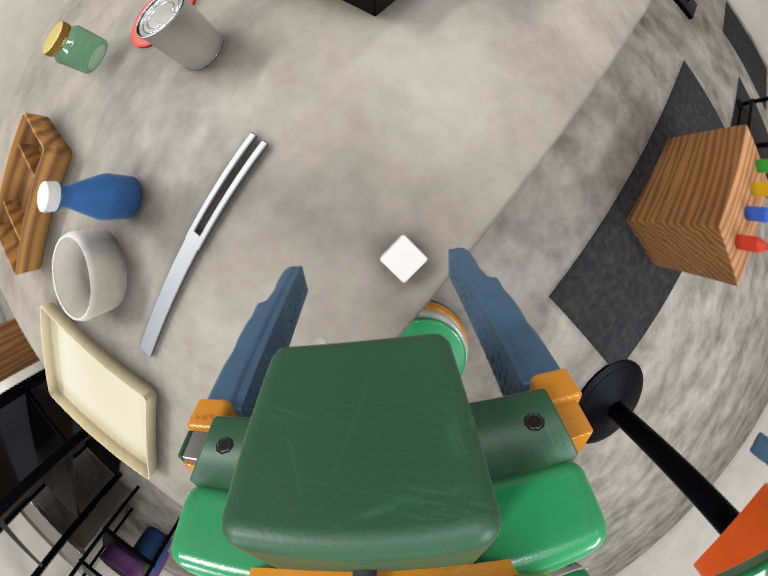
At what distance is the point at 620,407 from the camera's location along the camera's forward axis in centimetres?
127.1

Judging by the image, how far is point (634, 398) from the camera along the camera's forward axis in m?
1.360

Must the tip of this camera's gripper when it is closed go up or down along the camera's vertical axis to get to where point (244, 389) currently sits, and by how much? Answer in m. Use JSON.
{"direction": "down", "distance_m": 0.042}

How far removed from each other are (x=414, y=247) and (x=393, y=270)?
1.05 inches

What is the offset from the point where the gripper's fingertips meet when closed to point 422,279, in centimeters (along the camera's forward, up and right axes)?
(11.6, -0.2, 4.0)

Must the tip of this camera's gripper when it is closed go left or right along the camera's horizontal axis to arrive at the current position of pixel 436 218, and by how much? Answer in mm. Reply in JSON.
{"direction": "right", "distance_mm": 53}

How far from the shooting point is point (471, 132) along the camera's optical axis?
0.837ft

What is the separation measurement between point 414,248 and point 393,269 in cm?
2.5

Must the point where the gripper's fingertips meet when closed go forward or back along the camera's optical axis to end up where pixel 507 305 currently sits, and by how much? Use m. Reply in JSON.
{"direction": "back", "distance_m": 0.059}

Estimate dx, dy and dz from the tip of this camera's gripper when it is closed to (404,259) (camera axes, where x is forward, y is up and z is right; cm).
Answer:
(9.0, 1.4, 2.2)

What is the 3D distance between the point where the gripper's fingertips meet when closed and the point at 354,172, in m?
0.137

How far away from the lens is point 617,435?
4.863 ft

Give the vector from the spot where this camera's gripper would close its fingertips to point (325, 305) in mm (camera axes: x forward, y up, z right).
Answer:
(122, -27, -52)

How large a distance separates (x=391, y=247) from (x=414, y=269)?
0.090 feet

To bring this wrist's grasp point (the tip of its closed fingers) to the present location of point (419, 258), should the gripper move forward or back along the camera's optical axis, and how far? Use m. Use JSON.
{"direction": "forward", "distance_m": 0.090}

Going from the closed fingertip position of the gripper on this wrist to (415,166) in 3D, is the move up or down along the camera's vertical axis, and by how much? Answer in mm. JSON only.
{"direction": "up", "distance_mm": 101}

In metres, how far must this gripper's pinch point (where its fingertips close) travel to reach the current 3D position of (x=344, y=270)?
0.119

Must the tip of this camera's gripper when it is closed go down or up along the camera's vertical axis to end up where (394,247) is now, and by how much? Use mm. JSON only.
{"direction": "up", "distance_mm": 24}

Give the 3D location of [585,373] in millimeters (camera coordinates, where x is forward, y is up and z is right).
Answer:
(1367, -467, 1100)

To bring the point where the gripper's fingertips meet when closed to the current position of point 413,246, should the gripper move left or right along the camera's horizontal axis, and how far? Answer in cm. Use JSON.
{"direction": "right", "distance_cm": 2.9}
